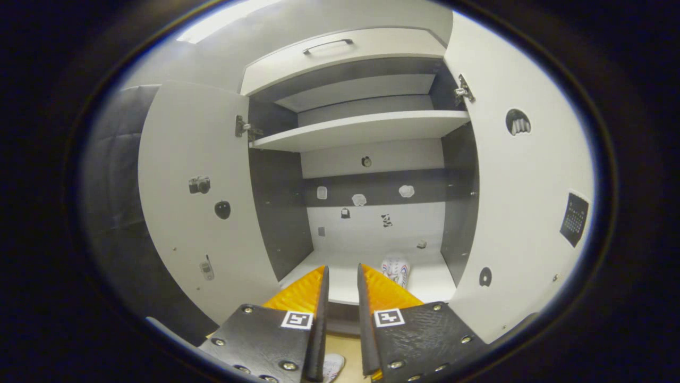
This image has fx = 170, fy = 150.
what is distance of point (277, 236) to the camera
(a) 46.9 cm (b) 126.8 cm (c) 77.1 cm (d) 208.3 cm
a
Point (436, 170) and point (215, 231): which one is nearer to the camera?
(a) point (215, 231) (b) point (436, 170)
a
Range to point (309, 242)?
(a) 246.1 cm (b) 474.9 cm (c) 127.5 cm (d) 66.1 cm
d
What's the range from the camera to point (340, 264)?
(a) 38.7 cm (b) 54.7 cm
b
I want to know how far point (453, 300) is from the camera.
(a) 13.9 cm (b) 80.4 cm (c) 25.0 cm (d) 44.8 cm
c
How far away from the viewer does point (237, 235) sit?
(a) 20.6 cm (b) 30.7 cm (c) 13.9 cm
b
